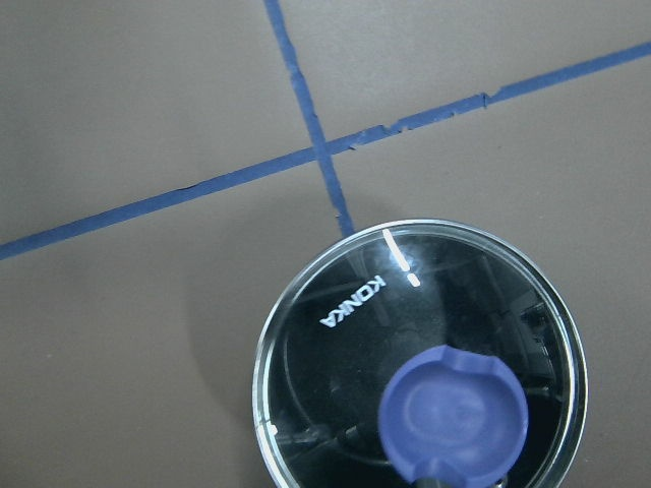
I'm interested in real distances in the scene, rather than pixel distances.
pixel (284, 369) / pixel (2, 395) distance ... 0.215 m
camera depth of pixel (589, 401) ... 0.346 m
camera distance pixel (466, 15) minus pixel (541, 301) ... 0.093 m
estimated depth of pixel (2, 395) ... 0.322 m
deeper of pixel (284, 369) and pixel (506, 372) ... Pixel (284, 369)
